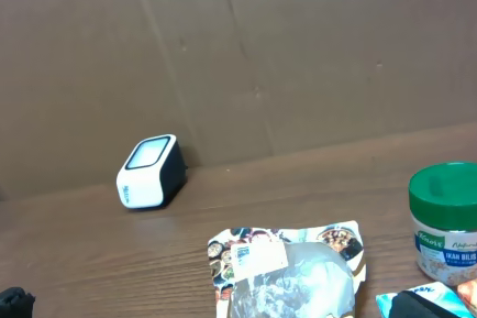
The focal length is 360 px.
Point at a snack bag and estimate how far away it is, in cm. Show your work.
Pixel: (287, 272)
Opposite edges: (216, 306), (353, 298)
Span in the image = √((353 − 216)² + (306 − 298)²) = 137 px
Physical span ≈ 11.4 cm
Distance from the camera = focal length × physical span / span in the image = 360 × 11.4 / 137 = 30.0 cm
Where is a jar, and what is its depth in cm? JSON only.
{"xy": [458, 189], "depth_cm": 26.7}
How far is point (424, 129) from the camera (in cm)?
54.4
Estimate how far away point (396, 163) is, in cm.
48.9
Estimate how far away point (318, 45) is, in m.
0.53
